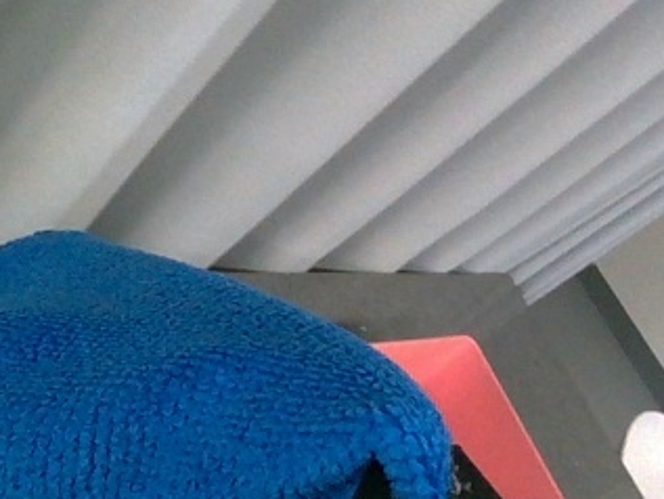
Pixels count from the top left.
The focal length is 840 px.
Operator: From the camera, how far is the towel @ <19, 458>?
Robot: I'd say 10.3 cm.
Operator: From the camera, how far is pixel <482, 374>?
Robot: I'd say 85.5 cm.
Operator: From the camera, how far is pixel <59, 70>?
Robot: I'd say 50.5 cm.
Operator: From the camera, how far is pixel <101, 363>?
Robot: I'd say 11.2 cm.
Operator: From the camera, how far is pixel <72, 430>?
Robot: I'd say 10.3 cm.
Operator: From the camera, how far is pixel <11, 481>?
Robot: I'd say 10.2 cm.
Operator: What's farther from the viewpoint: pixel <139, 479> or pixel <484, 298>?
Robot: It's pixel <484, 298>.
